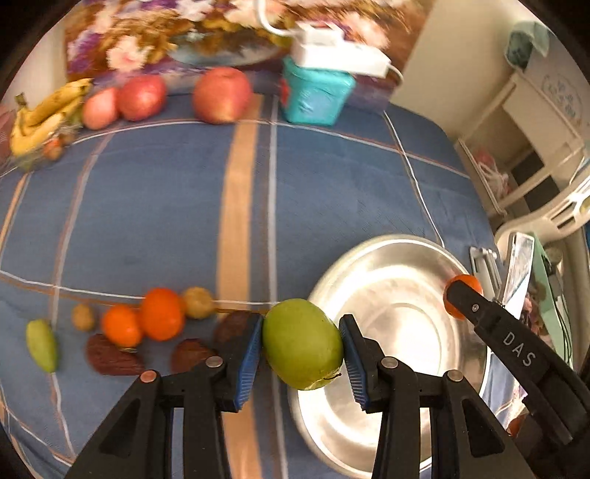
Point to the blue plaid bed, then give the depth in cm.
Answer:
[147, 206], 17.6 cm

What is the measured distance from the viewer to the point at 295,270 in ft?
0.62

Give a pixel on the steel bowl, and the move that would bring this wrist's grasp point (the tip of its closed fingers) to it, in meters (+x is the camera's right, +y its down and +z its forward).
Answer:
(391, 290), offset (0.089, -0.004, 0.071)

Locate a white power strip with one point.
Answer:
(339, 53)

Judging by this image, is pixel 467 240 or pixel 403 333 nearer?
pixel 403 333

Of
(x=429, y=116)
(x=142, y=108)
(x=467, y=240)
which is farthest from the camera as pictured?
(x=429, y=116)

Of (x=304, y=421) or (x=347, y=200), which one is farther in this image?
(x=347, y=200)

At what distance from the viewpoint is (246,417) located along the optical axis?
0.463 ft

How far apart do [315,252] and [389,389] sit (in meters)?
0.14

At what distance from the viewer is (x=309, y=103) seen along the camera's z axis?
0.23m

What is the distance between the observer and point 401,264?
20.2cm

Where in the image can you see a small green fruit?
(42, 345)

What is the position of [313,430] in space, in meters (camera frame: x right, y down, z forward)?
(0.011, 0.118, 0.123)

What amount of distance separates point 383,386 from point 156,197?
0.739ft

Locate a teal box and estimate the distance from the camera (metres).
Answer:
(313, 93), 0.213 metres

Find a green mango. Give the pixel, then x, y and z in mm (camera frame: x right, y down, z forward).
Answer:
[302,344], at (2, 36, 92)

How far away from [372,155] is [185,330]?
0.941ft

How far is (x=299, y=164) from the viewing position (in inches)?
8.85

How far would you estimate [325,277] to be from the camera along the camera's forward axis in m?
0.16

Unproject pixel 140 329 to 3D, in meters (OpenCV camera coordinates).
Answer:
(-0.115, 0.051, 0.130)

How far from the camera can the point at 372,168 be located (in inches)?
9.94

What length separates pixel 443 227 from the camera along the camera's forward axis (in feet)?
0.82

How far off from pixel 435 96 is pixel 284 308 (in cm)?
51.0
